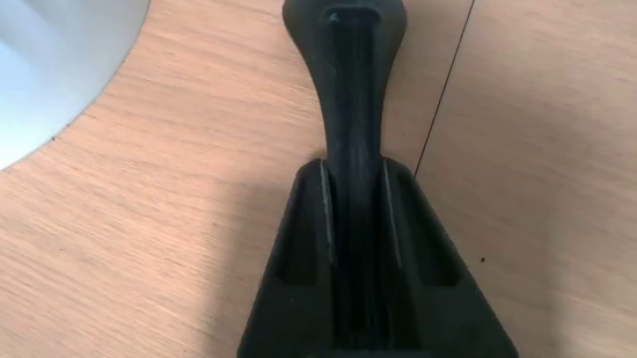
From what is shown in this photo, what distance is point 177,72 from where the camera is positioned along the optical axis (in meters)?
0.157

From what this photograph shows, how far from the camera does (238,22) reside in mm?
157

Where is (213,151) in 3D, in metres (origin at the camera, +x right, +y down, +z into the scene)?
(-0.041, -0.011, 0.148)

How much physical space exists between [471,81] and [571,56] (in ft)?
0.118

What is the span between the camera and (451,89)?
14.0 centimetres

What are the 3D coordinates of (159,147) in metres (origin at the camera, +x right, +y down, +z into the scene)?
(-0.063, -0.012, 0.152)

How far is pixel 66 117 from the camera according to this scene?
0.529 feet

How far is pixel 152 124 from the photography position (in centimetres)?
15.5

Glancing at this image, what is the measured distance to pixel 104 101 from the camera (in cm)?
16.1

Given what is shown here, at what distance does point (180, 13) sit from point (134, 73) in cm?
3.2

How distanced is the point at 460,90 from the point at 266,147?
7.5 cm

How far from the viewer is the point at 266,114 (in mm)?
148

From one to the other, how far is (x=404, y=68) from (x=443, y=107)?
2.1cm

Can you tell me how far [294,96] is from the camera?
14.7cm

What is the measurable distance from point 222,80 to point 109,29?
0.056m

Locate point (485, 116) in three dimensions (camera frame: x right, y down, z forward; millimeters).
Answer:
(60, -23, 135)

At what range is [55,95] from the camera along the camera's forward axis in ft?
0.518

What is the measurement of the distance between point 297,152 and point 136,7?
0.325ft
